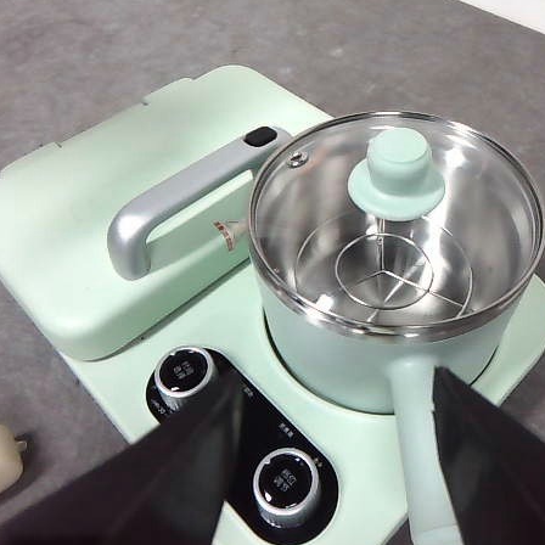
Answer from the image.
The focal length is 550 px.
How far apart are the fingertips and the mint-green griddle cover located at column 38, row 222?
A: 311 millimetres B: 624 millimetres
A
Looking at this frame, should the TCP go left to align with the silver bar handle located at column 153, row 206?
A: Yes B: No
A
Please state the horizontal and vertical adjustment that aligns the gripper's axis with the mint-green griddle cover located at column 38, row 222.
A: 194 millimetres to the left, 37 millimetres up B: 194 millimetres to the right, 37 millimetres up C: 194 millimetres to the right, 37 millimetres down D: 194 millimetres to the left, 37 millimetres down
D
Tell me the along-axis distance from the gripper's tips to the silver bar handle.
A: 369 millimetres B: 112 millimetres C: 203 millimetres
C
